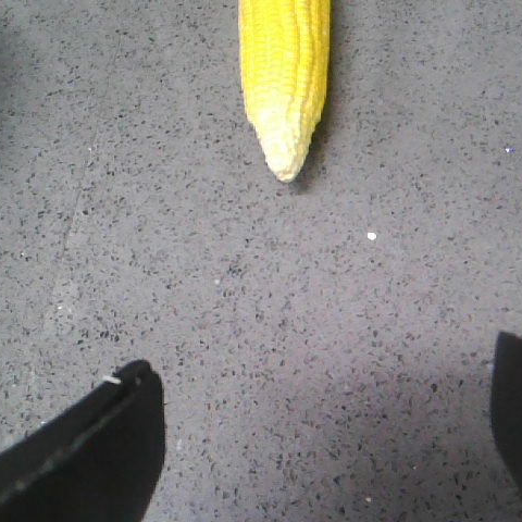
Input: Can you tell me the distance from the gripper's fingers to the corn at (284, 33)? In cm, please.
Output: Estimated at 20.2 centimeters.
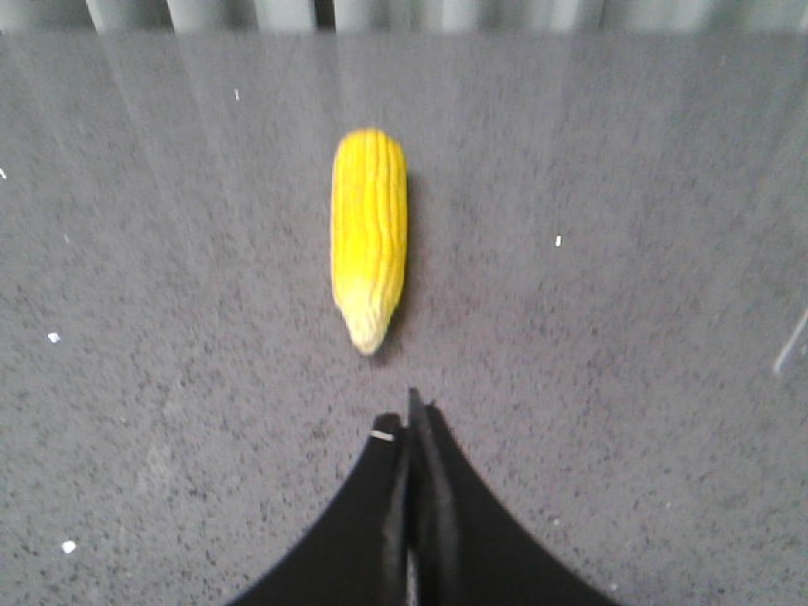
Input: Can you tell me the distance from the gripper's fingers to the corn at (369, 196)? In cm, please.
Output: Estimated at 28.4 centimeters.
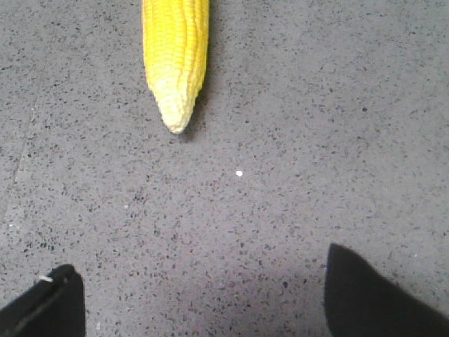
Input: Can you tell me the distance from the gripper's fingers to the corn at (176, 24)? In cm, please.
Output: Estimated at 20.2 centimeters.
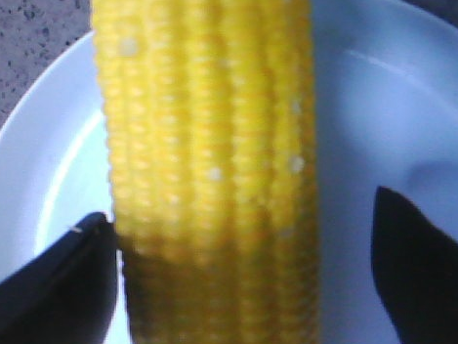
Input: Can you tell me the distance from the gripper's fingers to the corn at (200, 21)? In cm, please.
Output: Estimated at 5.5 centimeters.
